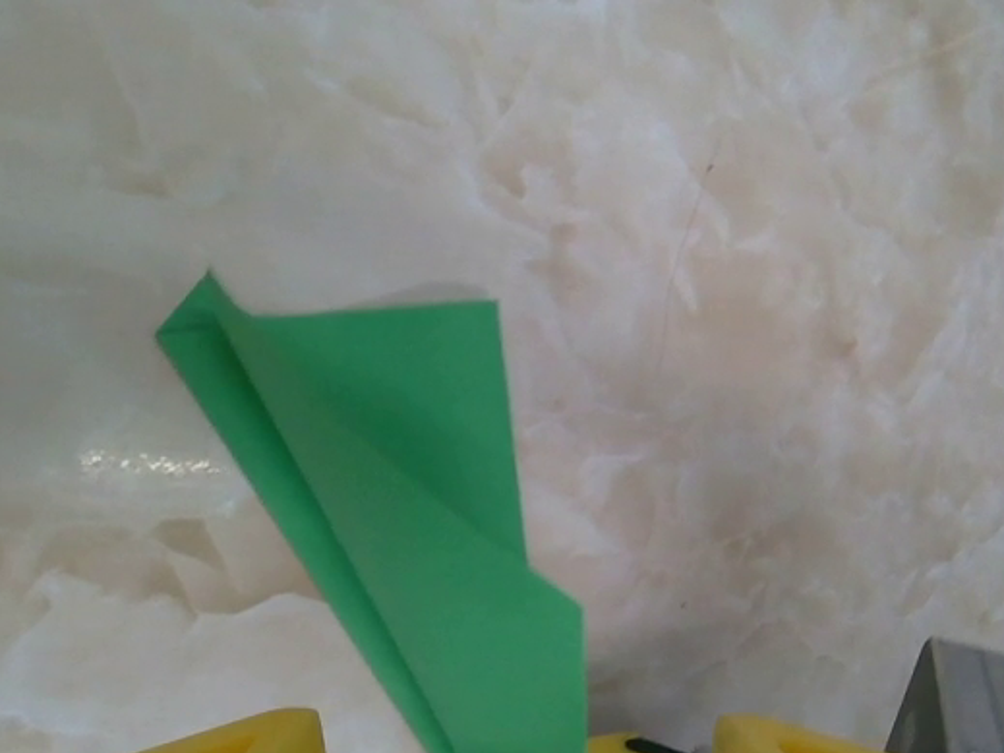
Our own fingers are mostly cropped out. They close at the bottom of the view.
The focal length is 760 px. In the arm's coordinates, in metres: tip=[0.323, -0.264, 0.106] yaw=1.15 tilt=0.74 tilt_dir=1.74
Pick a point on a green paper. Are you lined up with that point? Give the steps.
Green paper: pixel (360, 417)
Spot straight below the gripper: (266, 604)
Offset right in the picture ≈ 0.022 m
Offset up in the picture ≈ 0.041 m
Picture right, in the arm's axes = (cos(yaw), sin(yaw)) = (cos(1.15), sin(1.15)) = (0.408, 0.913)
Picture up, in the arm's axes = (-sin(yaw), cos(yaw)) = (-0.913, 0.408)
Move = offset right × picture right + offset up × picture up = 0.022 × (0.408, 0.913) + 0.041 × (-0.913, 0.408) = (-0.028, 0.037) m
Target = tip + move = (0.323, -0.264) + (-0.028, 0.037) = (0.295, -0.227) m
Distance to move = √((-0.028)² + 0.037²) = 0.046 m
Lined up (within 0.02 m)? 0.046 ≥ 0.02, so no
